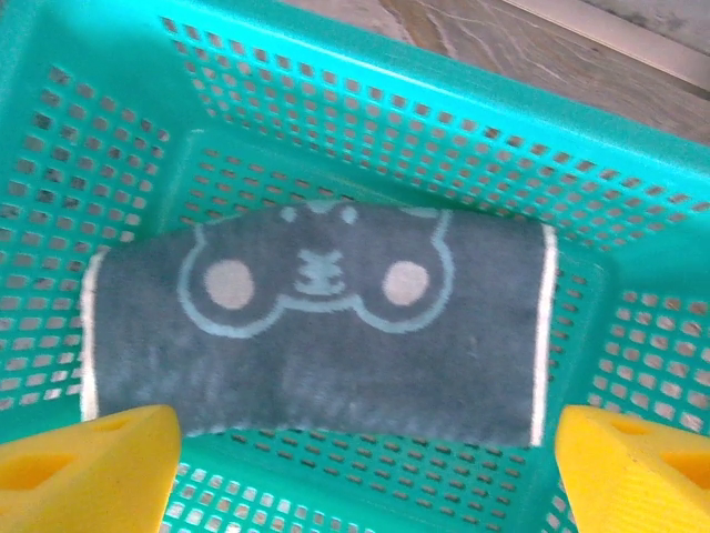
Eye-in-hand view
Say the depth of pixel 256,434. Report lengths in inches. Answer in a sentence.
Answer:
Seen from the camera, pixel 256,434 lies at a depth of 10.6 inches.
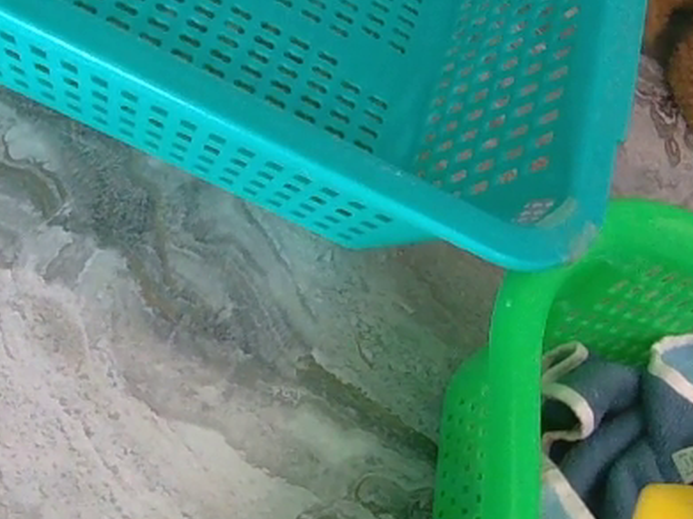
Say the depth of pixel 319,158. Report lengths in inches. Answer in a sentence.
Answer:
Seen from the camera, pixel 319,158 lies at a depth of 7.4 inches.
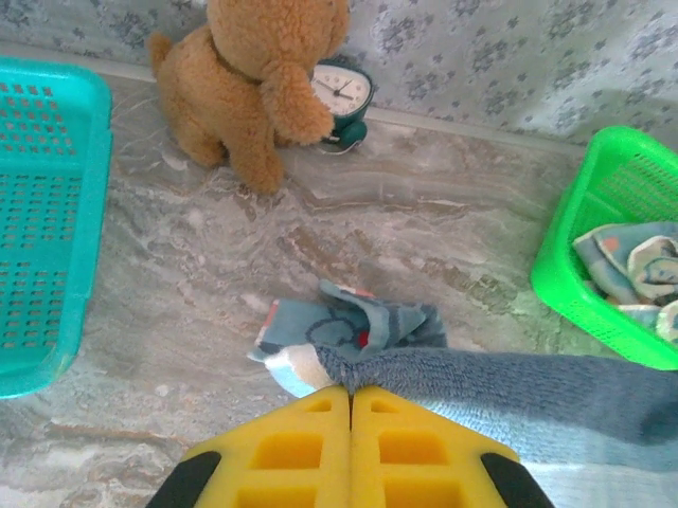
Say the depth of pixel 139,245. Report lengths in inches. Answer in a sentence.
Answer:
Seen from the camera, pixel 139,245 lies at a depth of 16.1 inches.
